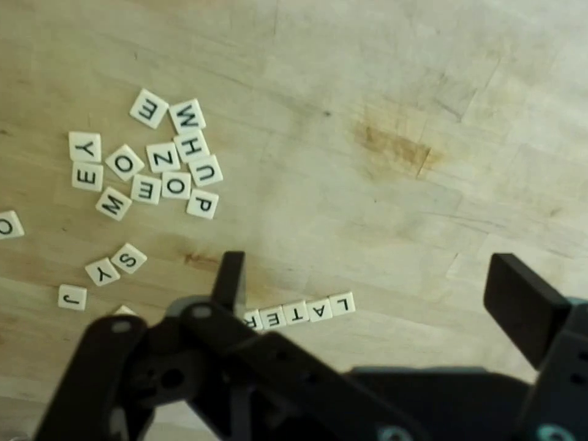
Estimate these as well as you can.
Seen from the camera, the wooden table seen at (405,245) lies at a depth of 0.35 m.
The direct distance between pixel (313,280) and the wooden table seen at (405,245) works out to 0.08 m.
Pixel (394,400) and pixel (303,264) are 0.26 m apart.
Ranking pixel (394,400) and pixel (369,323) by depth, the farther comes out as pixel (369,323).
